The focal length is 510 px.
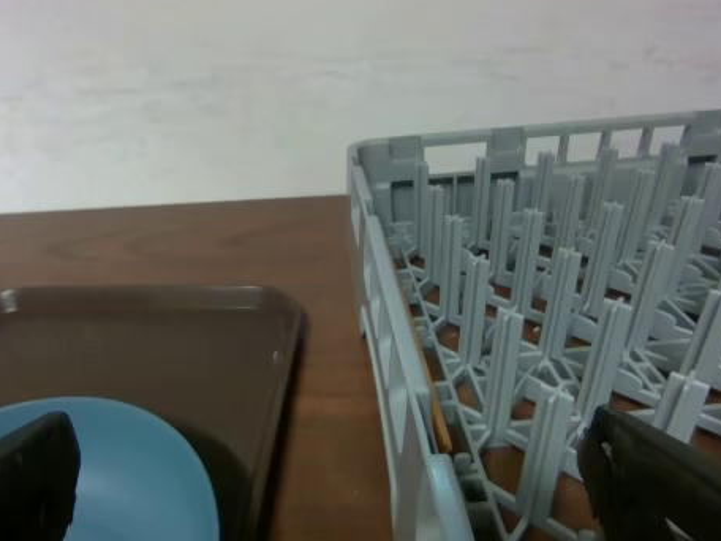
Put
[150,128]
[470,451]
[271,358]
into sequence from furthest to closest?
[150,128]
[271,358]
[470,451]

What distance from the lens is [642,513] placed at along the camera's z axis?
0.080 metres

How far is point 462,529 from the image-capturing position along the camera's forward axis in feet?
0.467

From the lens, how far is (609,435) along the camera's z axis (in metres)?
0.087

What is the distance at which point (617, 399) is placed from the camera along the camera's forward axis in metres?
0.317

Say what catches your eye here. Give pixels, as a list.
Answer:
- thin wooden stick (441,419)

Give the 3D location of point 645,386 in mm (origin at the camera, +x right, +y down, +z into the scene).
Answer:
(168, 68, 315)

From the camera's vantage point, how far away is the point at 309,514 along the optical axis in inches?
10.28

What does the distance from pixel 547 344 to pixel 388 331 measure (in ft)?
0.439

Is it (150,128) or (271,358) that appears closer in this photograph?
(271,358)

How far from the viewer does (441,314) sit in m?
0.380

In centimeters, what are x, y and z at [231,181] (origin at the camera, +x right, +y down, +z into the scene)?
(-15.5, -10.7, 60.3)

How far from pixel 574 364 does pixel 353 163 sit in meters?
0.222

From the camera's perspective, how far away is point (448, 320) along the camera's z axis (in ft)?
1.253

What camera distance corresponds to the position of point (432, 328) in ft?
1.198

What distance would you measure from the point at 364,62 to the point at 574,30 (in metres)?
0.214

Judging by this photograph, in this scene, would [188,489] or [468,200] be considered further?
[468,200]

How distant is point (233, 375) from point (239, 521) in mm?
113
